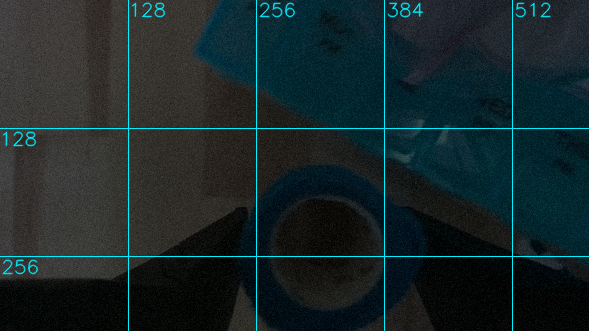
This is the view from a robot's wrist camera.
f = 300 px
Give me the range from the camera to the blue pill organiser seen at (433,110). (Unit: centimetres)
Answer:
9.2 centimeters
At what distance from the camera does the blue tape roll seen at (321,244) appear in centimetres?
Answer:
12.4 centimeters
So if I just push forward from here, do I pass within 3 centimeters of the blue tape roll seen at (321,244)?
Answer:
yep
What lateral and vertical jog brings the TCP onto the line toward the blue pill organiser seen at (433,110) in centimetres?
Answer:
right 3.2 centimeters; up 4.0 centimeters
